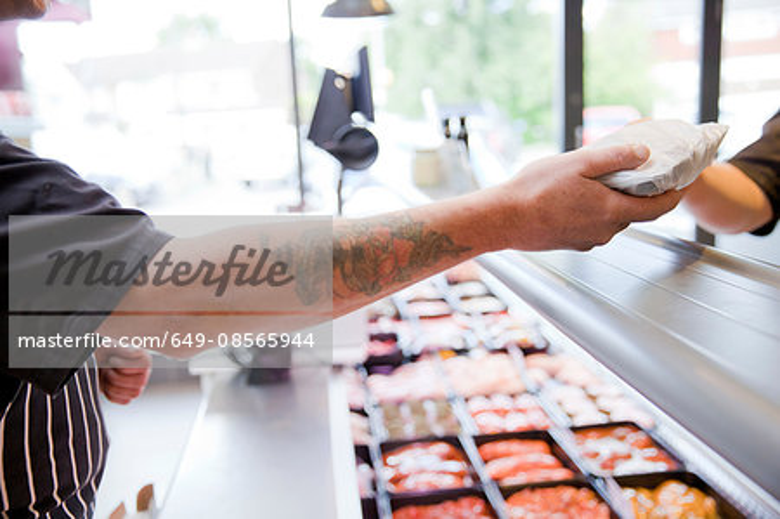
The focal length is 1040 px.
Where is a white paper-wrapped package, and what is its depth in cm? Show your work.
Position in the image: (664, 155)
Edges: (598, 177), (725, 134)
Size in the image = √((725 - 598)² + (177 - 134)²) = 134 px
Real size ≈ 13.0 cm
Depth = focal length · real size / size in the image = 1040 · 13.0 / 134 = 100.9 cm
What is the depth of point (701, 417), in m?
0.79
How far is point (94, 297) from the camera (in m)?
0.93
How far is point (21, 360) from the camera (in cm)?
91.5
